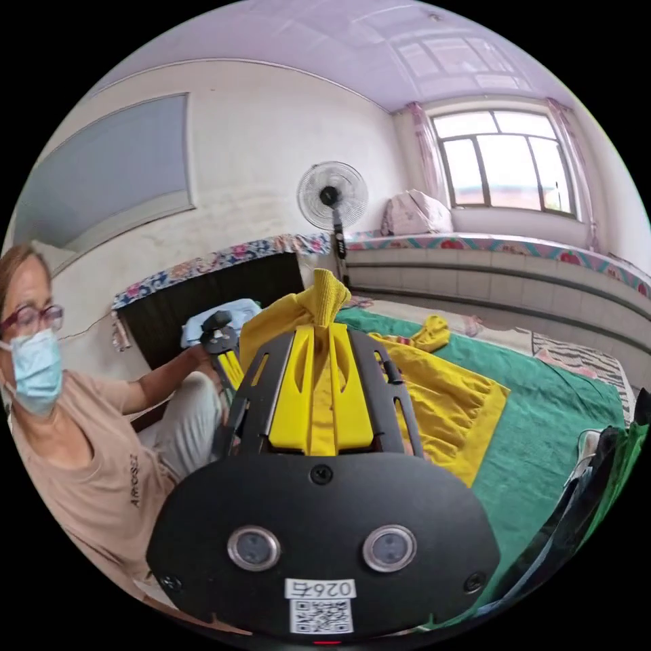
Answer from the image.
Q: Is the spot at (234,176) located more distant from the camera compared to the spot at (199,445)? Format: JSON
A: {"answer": true}
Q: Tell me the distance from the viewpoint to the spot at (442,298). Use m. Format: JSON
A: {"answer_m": 1.65}
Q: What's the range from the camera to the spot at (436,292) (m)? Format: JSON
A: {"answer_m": 1.70}
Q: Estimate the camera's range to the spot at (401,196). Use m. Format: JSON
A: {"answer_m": 2.70}
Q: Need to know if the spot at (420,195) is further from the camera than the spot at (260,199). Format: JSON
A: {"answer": true}
